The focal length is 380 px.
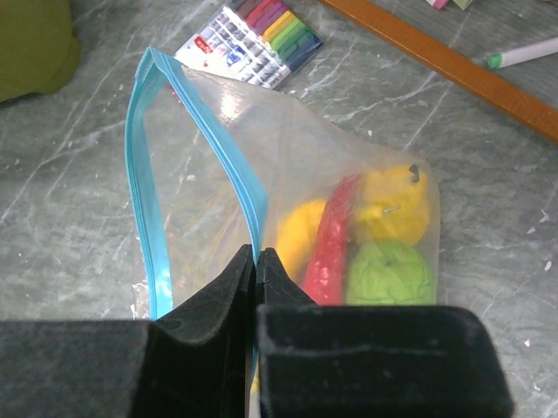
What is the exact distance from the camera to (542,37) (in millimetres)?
329

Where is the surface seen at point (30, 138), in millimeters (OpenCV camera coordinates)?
(-272, -78, 406)

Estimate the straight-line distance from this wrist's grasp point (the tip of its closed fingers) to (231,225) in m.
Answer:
0.217

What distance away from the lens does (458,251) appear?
330 mm

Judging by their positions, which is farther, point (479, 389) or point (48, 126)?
point (48, 126)

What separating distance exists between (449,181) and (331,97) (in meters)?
0.132

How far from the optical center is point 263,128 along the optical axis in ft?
1.102

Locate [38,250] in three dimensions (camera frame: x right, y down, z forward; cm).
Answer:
(-25.4, 4.4, 39.4)

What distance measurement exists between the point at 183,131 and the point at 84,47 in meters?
0.155

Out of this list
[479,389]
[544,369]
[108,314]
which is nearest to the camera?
[479,389]

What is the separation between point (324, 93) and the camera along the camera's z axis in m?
0.360

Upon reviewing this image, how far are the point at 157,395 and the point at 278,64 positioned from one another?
0.357 metres

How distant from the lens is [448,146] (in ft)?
1.111

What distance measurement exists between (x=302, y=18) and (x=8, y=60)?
272 mm

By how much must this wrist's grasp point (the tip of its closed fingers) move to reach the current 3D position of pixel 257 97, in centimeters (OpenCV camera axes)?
(-1.2, -12.2, 20.2)

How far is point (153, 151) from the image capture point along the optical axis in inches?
15.05

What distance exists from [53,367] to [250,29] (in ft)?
1.252

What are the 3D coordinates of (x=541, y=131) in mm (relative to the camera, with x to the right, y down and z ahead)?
(215, -64, 309)

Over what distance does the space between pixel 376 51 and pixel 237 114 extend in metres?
0.145

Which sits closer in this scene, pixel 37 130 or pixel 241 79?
pixel 241 79

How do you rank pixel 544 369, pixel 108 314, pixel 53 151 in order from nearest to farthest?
1. pixel 544 369
2. pixel 108 314
3. pixel 53 151

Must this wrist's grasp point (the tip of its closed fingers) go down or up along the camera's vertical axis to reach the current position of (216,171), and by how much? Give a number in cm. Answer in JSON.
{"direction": "up", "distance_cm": 5.5}

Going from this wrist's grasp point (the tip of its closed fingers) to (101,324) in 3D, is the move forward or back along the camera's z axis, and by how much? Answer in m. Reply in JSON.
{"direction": "back", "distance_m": 0.114}

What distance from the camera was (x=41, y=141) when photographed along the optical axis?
0.404m

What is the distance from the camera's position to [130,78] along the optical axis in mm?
394

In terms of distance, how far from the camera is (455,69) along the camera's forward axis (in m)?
0.324

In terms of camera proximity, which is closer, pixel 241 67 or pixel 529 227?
pixel 529 227
